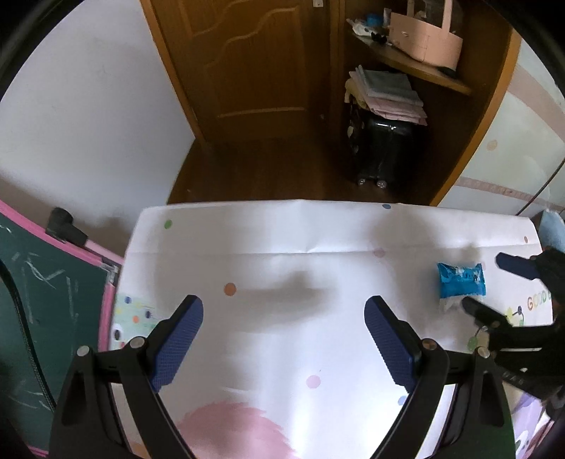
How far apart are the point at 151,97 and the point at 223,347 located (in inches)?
44.48

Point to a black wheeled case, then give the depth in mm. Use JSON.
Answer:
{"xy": [385, 148], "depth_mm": 792}

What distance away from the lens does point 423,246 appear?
191mm

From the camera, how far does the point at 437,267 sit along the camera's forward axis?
179 mm

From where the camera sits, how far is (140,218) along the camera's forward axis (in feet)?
0.798

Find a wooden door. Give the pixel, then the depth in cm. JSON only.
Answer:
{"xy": [247, 60], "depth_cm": 79.7}

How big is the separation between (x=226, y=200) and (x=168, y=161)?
0.402 m

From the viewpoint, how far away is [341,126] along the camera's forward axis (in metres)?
1.071

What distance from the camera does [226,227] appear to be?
8.75 inches

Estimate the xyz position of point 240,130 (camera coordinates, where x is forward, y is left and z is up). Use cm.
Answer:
(122.2, 25.5, 68.1)

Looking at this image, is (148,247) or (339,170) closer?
(148,247)

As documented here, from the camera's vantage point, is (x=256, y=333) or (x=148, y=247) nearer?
(x=256, y=333)

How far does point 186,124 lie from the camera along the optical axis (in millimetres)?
1117

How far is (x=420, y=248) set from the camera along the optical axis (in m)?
0.190

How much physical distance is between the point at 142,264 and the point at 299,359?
0.642 ft

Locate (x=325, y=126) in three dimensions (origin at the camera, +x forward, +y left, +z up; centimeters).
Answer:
(116.1, -26.5, 67.4)

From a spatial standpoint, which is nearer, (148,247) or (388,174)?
(148,247)

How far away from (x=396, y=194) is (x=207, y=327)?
42.97 inches

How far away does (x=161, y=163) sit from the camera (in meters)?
0.939

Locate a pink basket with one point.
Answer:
(424, 37)
